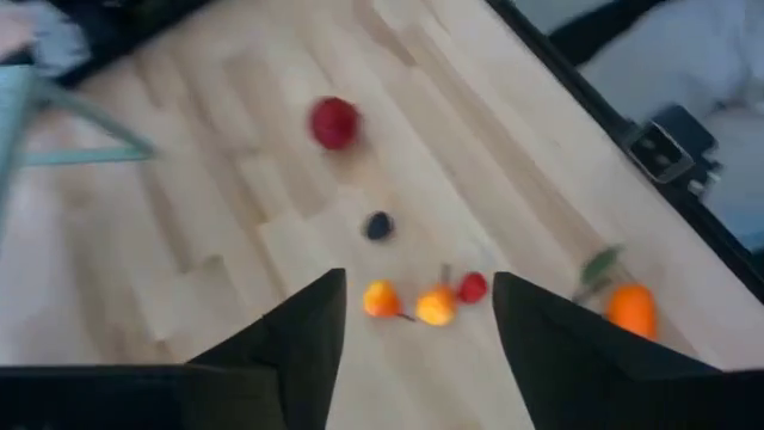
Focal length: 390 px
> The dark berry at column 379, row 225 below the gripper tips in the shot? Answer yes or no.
No.
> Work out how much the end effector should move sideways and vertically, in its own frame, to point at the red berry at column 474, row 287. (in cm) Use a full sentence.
The sideways and vertical offset from the gripper's axis to the red berry at column 474, row 287 is 6.0 cm to the right and 10.1 cm down.
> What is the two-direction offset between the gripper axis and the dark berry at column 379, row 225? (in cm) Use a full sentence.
In the gripper's own frame, pointing the fingers straight at the dark berry at column 379, row 225 calls for a shift of 1.6 cm to the left and 6.4 cm down.
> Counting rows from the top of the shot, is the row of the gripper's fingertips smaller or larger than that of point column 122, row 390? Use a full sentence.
The row number is smaller for the gripper's fingertips.
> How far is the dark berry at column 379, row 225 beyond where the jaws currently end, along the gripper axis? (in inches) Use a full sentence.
The forward offset of the dark berry at column 379, row 225 from the gripper's fingertips along the gripper's axis is 8.5 in.
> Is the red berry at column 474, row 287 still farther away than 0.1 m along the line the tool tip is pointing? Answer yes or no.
Yes
